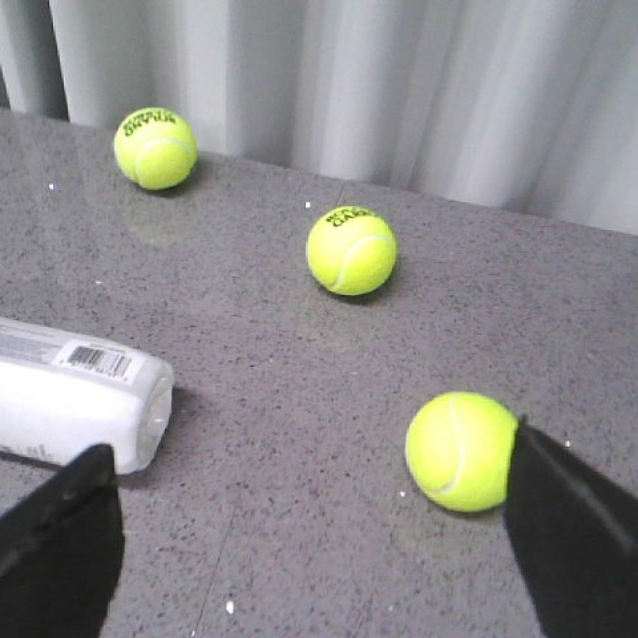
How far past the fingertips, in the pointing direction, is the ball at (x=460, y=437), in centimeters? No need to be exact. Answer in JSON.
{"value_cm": 20}
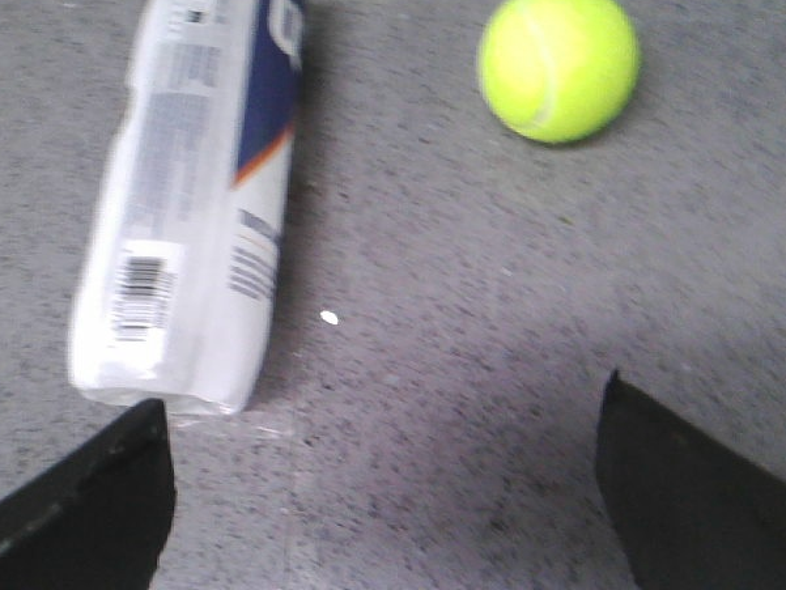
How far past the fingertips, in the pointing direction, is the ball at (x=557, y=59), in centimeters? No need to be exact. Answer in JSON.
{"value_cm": 17}
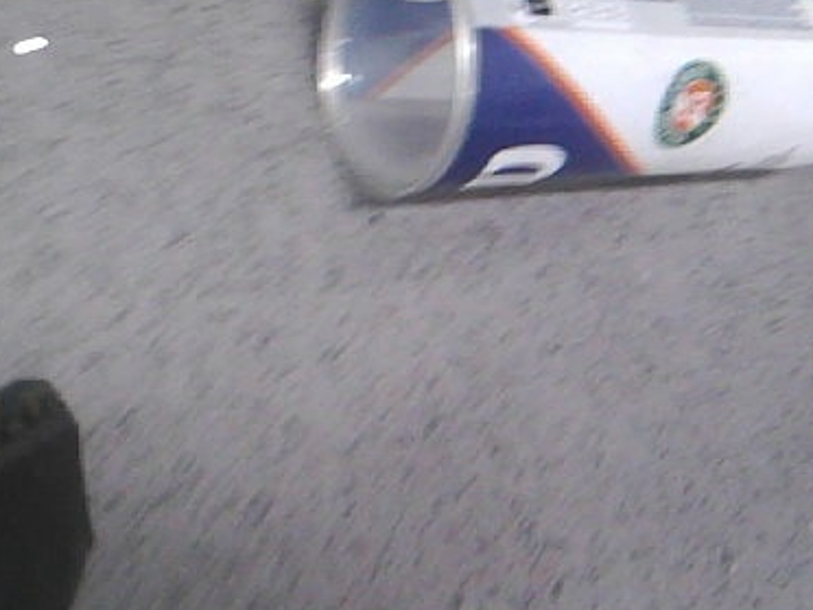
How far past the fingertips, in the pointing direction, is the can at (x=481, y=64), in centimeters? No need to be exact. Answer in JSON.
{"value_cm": 18}
